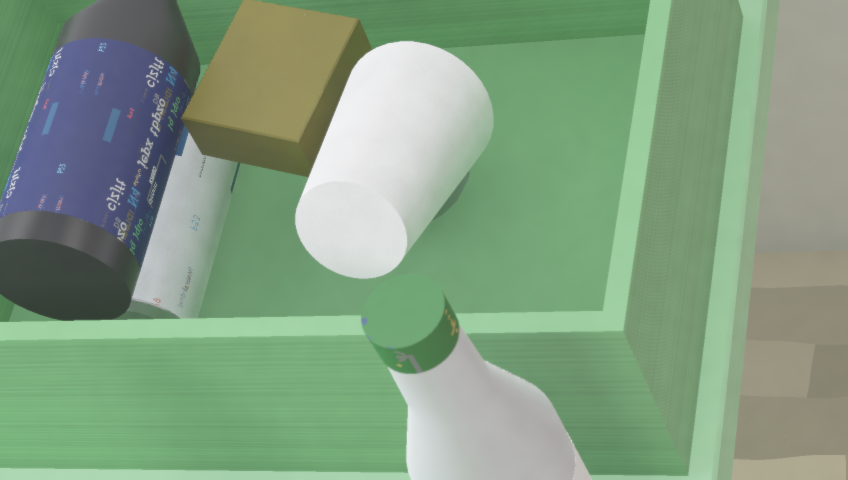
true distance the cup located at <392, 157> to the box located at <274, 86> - 11.6 cm
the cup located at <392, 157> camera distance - 84.9 cm
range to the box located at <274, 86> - 94.3 cm
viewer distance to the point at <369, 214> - 84.1 cm
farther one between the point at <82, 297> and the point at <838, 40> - The point at <838, 40>
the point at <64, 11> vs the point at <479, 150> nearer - The point at <479, 150>
